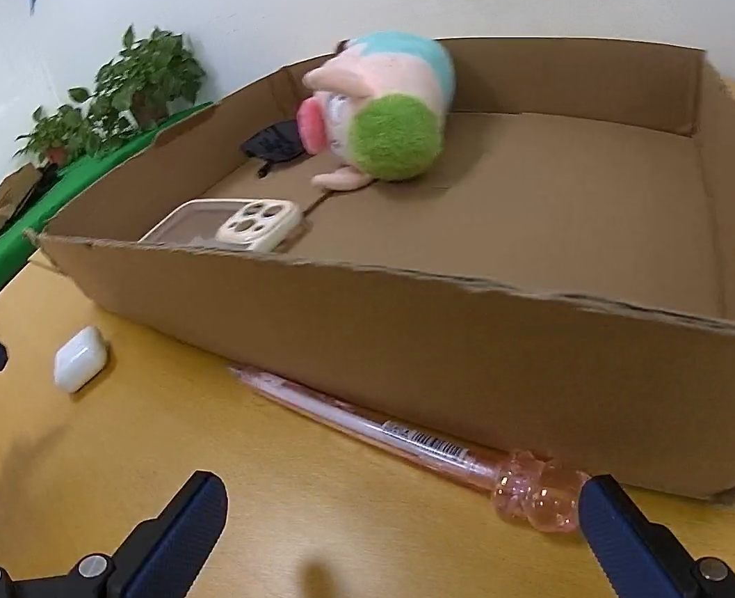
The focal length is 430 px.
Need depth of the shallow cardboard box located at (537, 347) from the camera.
7.9 centimetres from the camera.
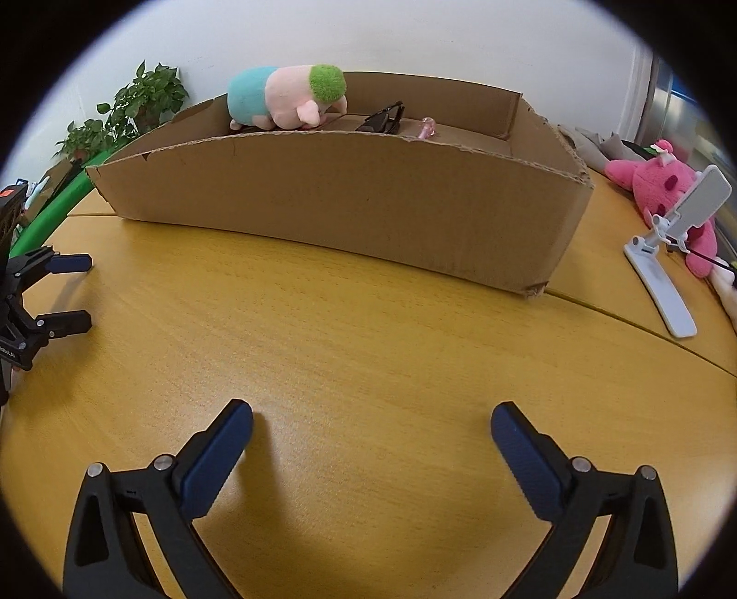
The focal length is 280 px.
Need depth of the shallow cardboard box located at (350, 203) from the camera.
13.7 centimetres from the camera.
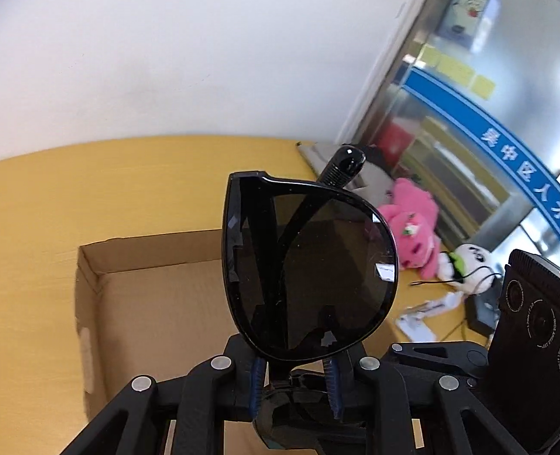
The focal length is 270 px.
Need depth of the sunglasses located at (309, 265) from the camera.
8.3 centimetres from the camera.
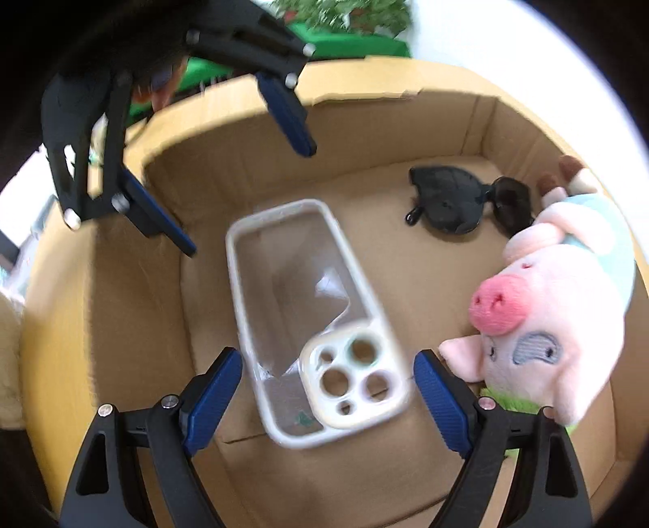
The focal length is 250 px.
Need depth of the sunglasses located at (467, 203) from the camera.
15.2 centimetres from the camera.
